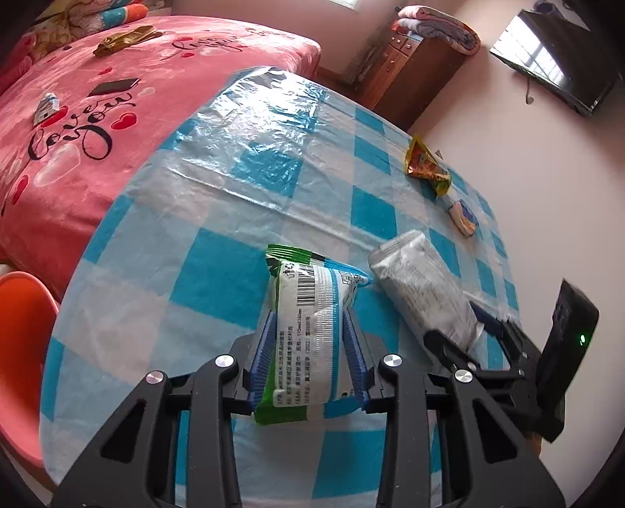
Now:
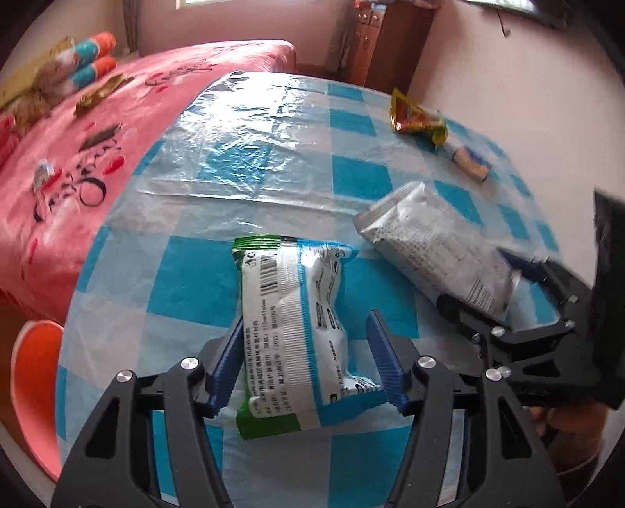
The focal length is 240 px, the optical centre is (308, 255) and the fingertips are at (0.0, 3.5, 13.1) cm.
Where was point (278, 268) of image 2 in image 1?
[316, 284]
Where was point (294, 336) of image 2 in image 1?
[324, 344]
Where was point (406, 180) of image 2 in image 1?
[408, 224]
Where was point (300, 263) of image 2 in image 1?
[335, 284]
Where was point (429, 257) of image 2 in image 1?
[420, 300]
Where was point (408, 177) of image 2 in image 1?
[410, 222]
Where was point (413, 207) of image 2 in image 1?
[414, 255]
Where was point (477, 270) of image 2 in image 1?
[453, 318]
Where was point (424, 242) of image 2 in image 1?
[418, 286]
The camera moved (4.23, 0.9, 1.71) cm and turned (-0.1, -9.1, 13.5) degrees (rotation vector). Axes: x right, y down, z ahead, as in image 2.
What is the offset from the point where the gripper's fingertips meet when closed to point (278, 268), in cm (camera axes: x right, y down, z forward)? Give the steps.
Match in image 1: (316, 284)
Lens distortion: small
With the camera's turn undone = (316, 284) rotated by (0.1, 9.1, -13.5) degrees = (361, 277)
Shift in x = 361 − 278 = 83 px
Pixels from centre = 361 − 308 = 53 px
Depth = (focal length × move right − pixels from centre × move ahead) ÷ shift = (240 × 4.23 − 53 × 1.71) ÷ 83 = (1015.2 − 90.63) ÷ 83 = 924.57 ÷ 83 = 11.1 cm
Right of the camera = (x − centre x) × depth ÷ focal length = (278 − 308) × 11.1 ÷ 240 = -1.4 cm
Down from the camera = (y − centre y) × depth ÷ focal length = (268 − 255) × 11.1 ÷ 240 = 0.6 cm
Offset = (right, down, depth) − fingertips = (-1.4, 0.6, 11.1) − (0.0, 3.5, 13.1) = (-1.4, -2.9, -2.0) cm
Between the fingers? no
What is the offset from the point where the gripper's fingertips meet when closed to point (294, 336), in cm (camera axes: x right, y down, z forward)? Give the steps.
Match in image 1: (324, 344)
Lens distortion: small
With the camera's turn undone = (324, 344) rotated by (0.1, 9.1, -13.5) degrees = (384, 335)
Shift in x = 384 − 294 = 90 px
Pixels from centre = 384 − 308 = 76 px
Depth = (focal length × move right − pixels from centre × move ahead) ÷ shift = (240 × 4.23 − 76 × 1.71) ÷ 90 = (1015.2 − 129.96) ÷ 90 = 885.24 ÷ 90 = 9.8 cm
Right of the camera ≈ -0.6 cm
Down from the camera ≈ 3.5 cm
Offset = (right, down, depth) − fingertips = (-0.6, 3.5, 9.8) − (0.0, 3.5, 13.1) = (-0.6, 0.0, -3.3) cm
Between the fingers? maybe
